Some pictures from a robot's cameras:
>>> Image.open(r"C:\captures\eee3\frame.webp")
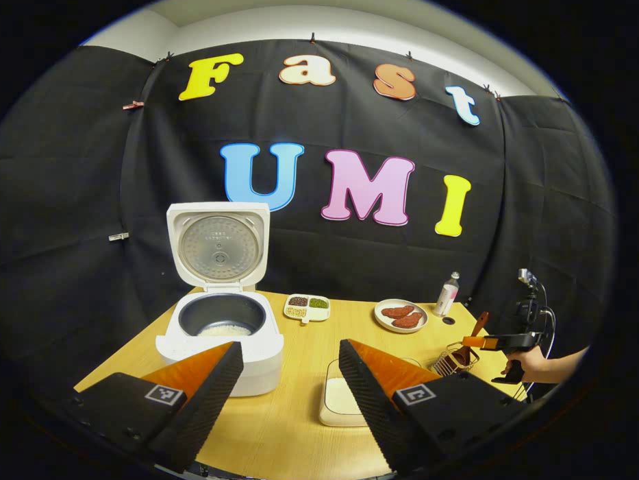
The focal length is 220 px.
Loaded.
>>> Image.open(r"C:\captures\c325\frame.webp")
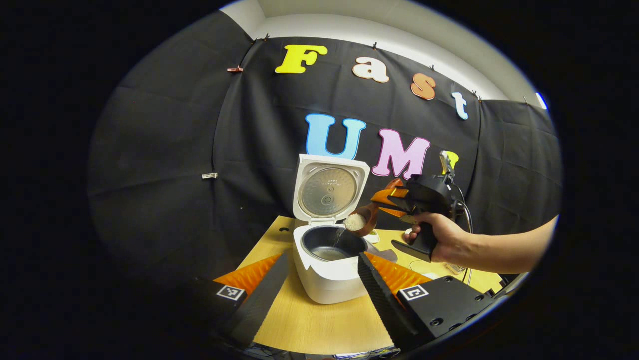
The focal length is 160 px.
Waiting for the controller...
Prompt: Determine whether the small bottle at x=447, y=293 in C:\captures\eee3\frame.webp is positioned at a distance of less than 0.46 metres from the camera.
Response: No.

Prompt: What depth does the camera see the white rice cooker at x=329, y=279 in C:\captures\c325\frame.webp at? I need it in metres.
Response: Depth: 0.264 metres.

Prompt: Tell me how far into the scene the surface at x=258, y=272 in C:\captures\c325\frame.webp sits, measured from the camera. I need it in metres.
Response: Approximately 0.100 metres.

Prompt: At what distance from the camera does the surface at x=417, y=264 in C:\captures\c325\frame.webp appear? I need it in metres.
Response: 0.498 metres or so.

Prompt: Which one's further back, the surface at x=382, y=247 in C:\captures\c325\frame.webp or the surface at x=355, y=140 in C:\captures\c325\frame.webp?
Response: the surface at x=355, y=140 in C:\captures\c325\frame.webp

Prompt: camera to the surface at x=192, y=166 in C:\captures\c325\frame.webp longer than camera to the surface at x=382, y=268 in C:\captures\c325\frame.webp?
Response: Yes.

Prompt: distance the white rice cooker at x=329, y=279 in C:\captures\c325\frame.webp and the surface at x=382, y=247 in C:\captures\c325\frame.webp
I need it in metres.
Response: approx 0.502 metres

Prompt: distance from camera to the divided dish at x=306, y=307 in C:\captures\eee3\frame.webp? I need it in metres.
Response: About 0.743 metres.

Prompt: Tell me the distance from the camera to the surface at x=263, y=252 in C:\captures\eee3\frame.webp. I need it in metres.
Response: Approximately 0.528 metres.

